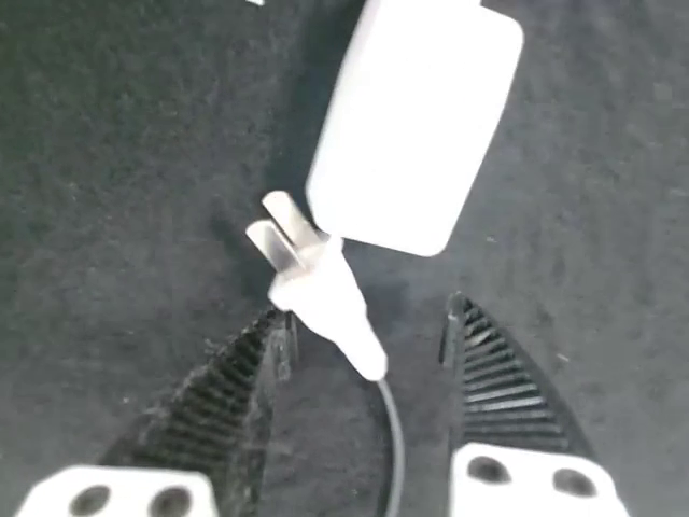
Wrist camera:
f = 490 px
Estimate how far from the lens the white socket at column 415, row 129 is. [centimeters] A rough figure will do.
10 centimeters
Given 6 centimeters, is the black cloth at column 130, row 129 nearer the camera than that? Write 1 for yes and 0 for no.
0
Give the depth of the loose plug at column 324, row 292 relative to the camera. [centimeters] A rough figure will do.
12 centimeters
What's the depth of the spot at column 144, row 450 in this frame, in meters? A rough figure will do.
0.08 meters
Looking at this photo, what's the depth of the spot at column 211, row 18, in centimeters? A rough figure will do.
10 centimeters
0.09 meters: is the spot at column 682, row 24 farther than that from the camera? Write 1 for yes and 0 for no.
1
